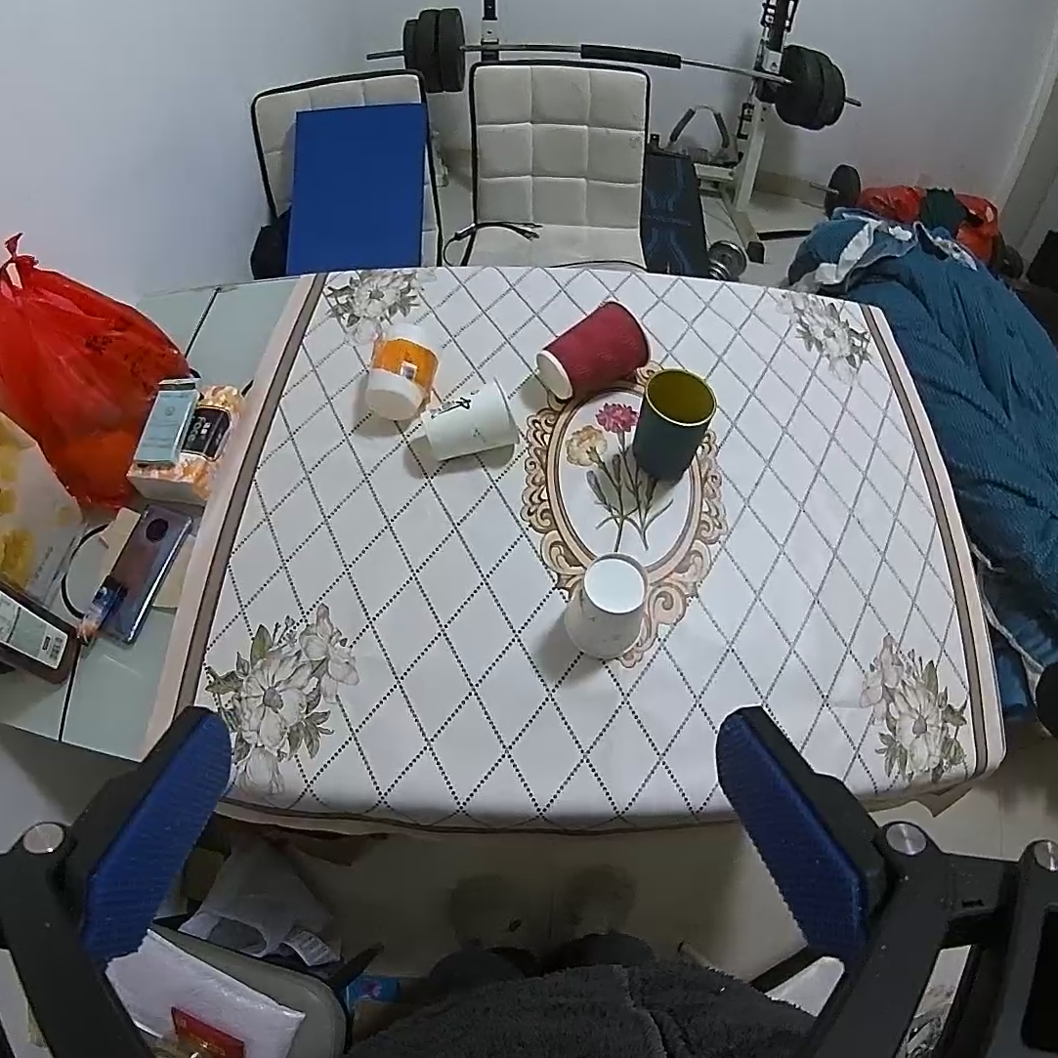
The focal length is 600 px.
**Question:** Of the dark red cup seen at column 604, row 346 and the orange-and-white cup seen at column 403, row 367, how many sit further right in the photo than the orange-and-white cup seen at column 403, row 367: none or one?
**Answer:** one

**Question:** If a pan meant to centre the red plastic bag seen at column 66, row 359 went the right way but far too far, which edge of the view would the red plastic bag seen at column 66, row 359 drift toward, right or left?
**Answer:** right

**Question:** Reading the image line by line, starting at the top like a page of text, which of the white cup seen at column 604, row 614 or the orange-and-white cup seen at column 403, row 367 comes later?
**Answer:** the white cup

